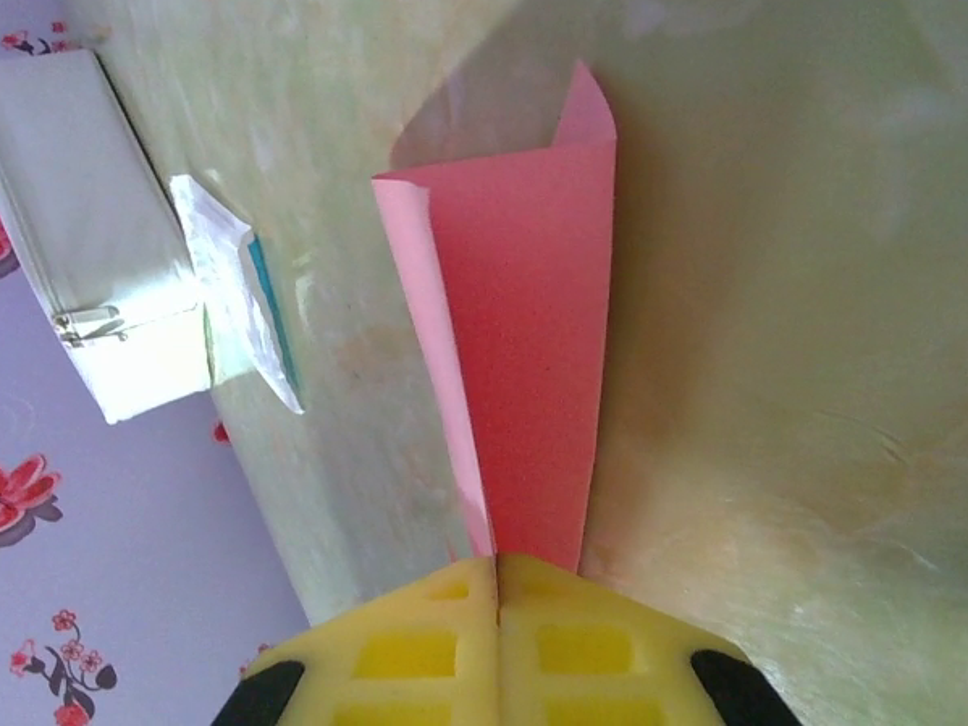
If I'm the end effector, what's the offset to the paper seen at (500,240) from my fingertips? Answer in millimeters.
1 mm right, 46 mm up, 23 mm forward

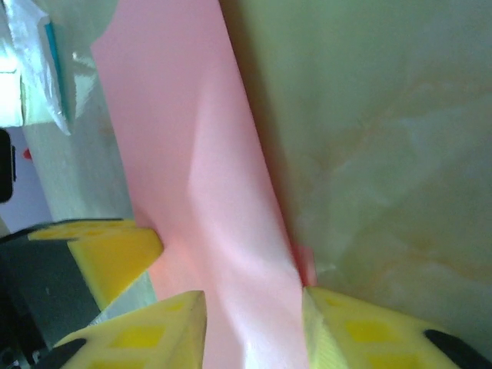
If I'm the end effector, what's the offset to the pink paper sheet seen at (201,187) from my fingertips? Answer in millimeters.
21 mm left, 19 mm up, 43 mm forward

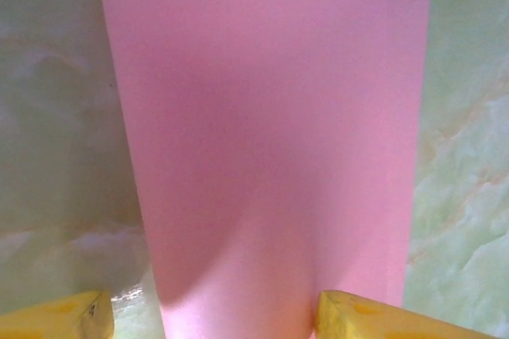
If I'm the end effector, what's the offset to the pink paper seen at (269,61) from my fingertips? Answer in millimeters.
14 mm right, 51 mm up, 25 mm forward

